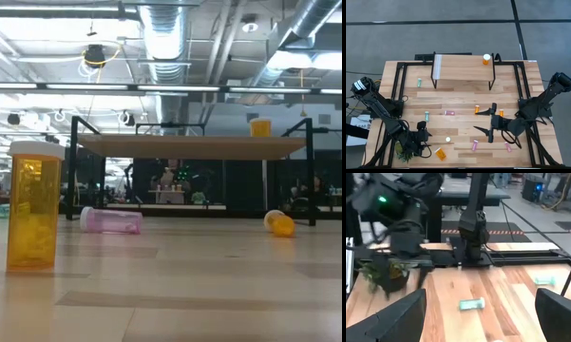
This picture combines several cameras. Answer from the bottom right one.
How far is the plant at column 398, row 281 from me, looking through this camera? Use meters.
Close to 0.526 meters.
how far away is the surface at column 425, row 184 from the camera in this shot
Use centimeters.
That's 40.7 centimeters.
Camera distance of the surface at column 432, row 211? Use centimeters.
Roughly 98.0 centimeters from the viewpoint.
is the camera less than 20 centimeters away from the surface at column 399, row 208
No.
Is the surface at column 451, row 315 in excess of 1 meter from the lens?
No.
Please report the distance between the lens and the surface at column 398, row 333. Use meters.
Its depth is about 0.071 meters.
